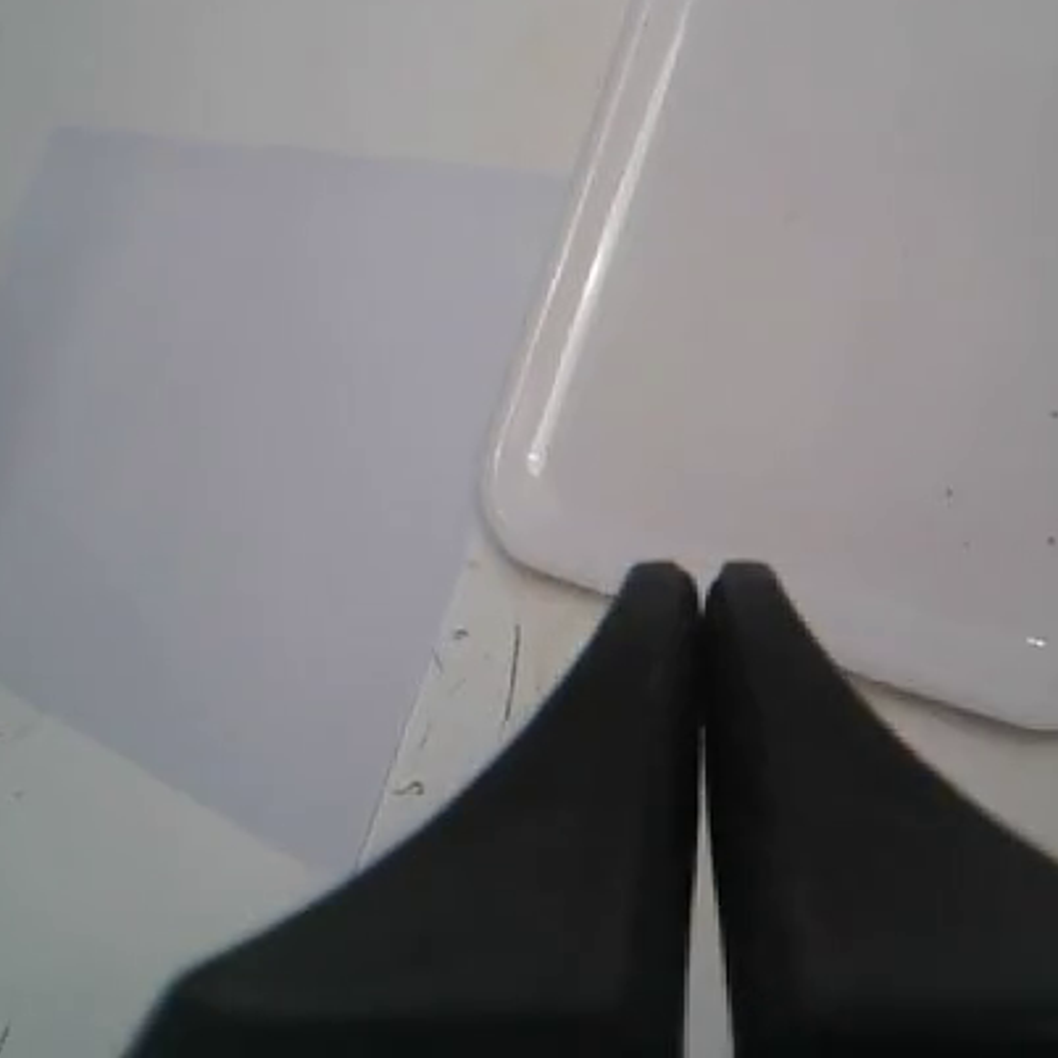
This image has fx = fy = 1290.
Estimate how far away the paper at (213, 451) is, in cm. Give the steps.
Physical span ≈ 20.6 cm
Opposite edges: (105, 744), (323, 157)
Apparent span = sqrt((323 - 105)^2 + (744 - 157)^2) = 626 px
Depth = focal length * physical span / apparent span = 1290 * 20.6 / 626 = 42.5 cm
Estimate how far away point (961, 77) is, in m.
0.336
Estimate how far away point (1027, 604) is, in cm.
28.5
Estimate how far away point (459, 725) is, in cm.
35.0
